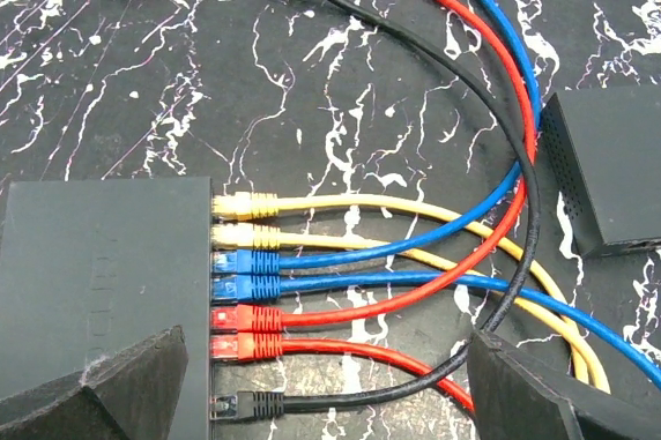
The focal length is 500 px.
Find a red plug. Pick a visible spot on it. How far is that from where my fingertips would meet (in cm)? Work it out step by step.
Where the fingertips would meet: at (323, 341), depth: about 14.9 cm
Red plug: at (242, 347), depth: about 24.3 cm
Forward = object depth - fingertip depth = 24.3 - 14.9 = 9.4 cm
Right of the fingertips: about -4.4 cm
Down from the fingertips: about 1.4 cm
Straight-line distance = sqrt(forward^2 + right^2 + down^2) = sqrt(9.4^2 + (-4.4)^2 + 1.4^2) = 10.5 cm
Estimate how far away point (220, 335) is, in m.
0.24
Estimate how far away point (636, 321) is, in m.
0.28
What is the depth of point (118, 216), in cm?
24.8
